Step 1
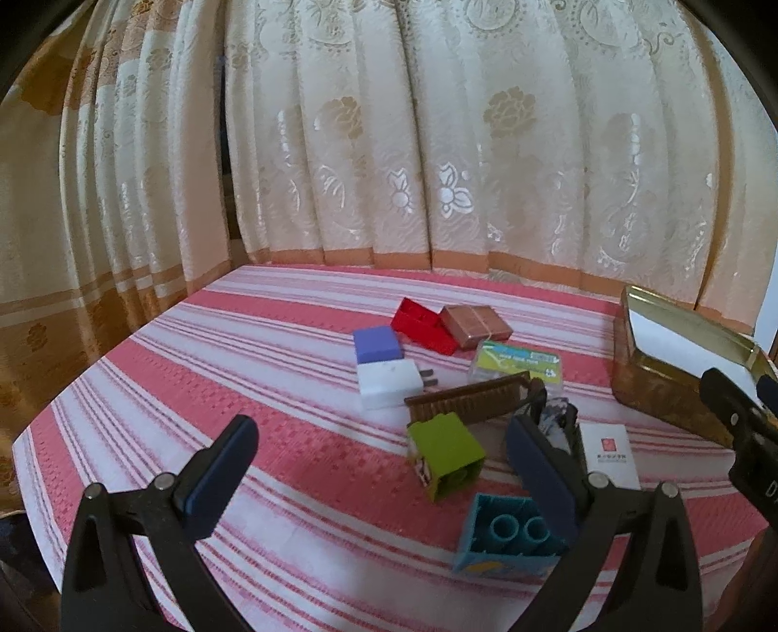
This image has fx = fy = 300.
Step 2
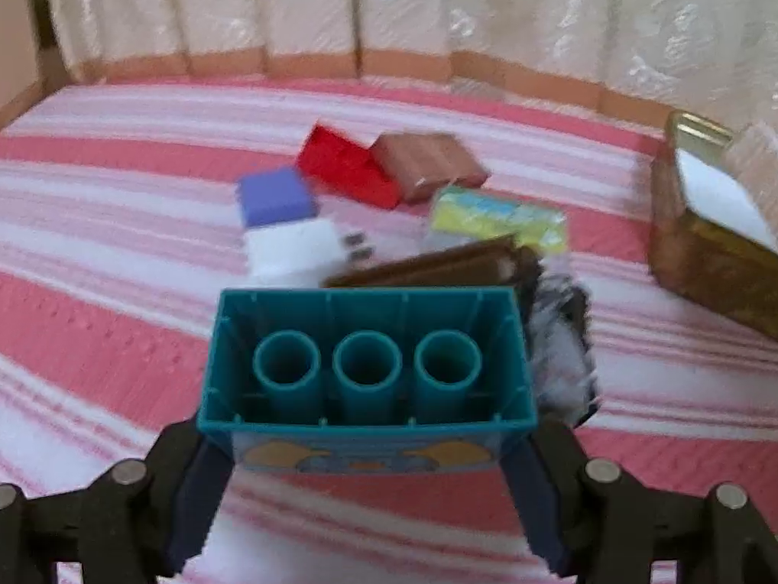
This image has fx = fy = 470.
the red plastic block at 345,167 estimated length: 6.2 cm
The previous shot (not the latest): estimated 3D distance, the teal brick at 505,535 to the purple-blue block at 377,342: 18.9 cm
